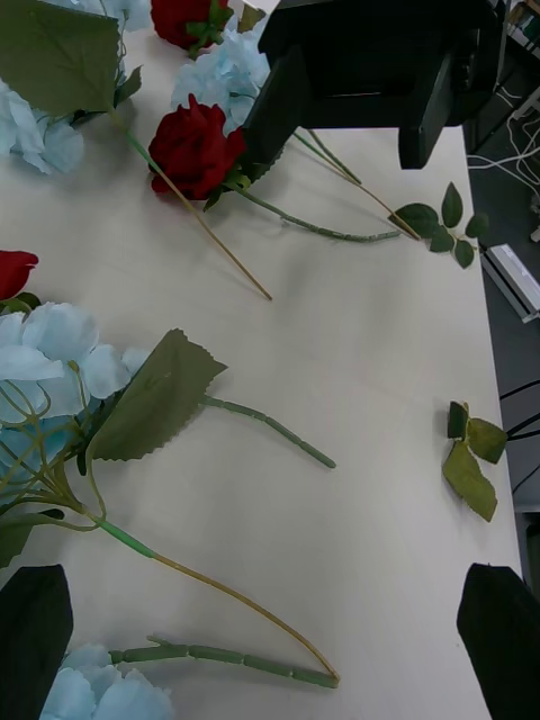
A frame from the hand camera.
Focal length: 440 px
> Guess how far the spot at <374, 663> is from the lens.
27.7 cm.
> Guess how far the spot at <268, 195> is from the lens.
45.9 cm.
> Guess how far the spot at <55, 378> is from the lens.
23.1 cm.
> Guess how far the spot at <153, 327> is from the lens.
32.5 cm.
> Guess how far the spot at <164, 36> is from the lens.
51.6 cm.
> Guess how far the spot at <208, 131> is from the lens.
35.9 cm.
